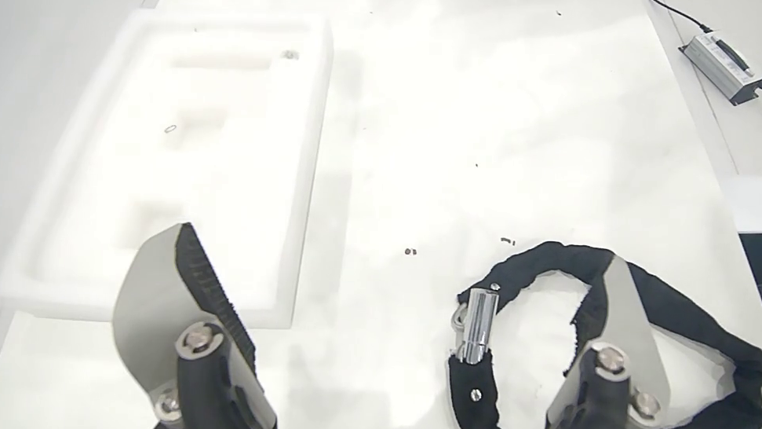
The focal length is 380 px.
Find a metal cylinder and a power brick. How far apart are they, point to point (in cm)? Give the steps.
Metal cylinder: at (476, 324), depth ≈ 24.7 cm
Power brick: at (721, 67), depth ≈ 118.9 cm
Gap across the image ≈ 117.9 cm
Depth gap = 118.9 − 24.7 = 94.2 cm
Straight-line distance = √(gap across the image² + depth gap²) = √(117.9² + 94.2²) = 150.9 cm
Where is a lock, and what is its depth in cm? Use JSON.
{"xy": [472, 403], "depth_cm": 24.0}
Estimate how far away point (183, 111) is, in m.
0.329
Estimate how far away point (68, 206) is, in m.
0.276
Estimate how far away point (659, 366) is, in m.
0.087
